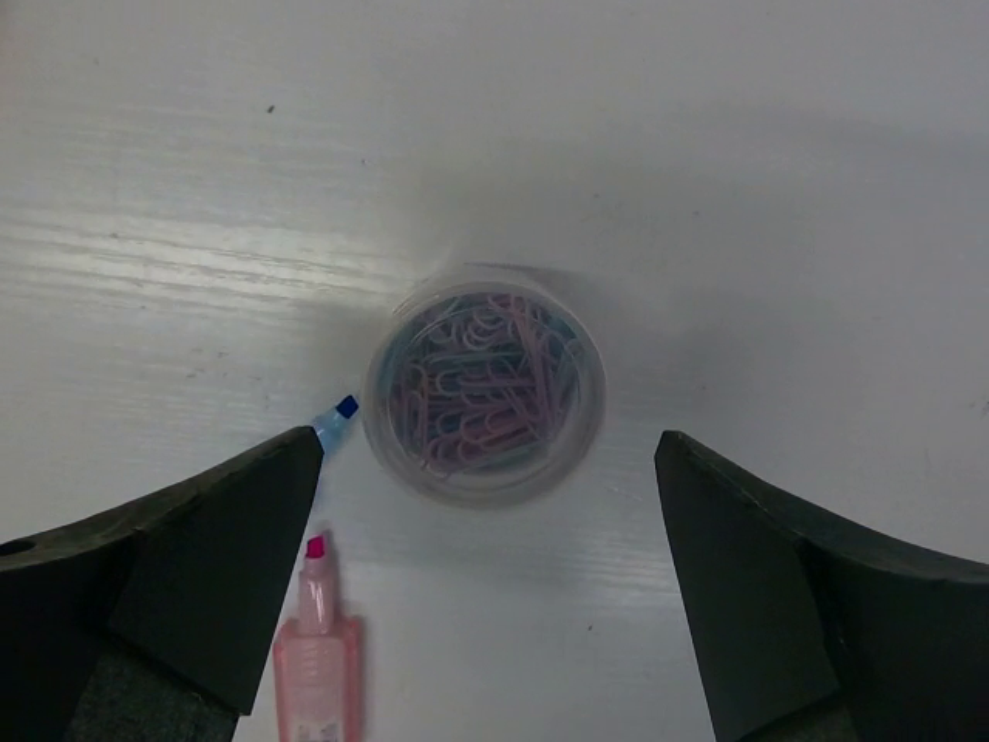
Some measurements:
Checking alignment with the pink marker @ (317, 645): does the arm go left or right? left
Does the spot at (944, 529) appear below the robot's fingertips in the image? yes
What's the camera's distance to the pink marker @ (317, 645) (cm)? 19.0
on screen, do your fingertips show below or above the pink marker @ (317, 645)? above
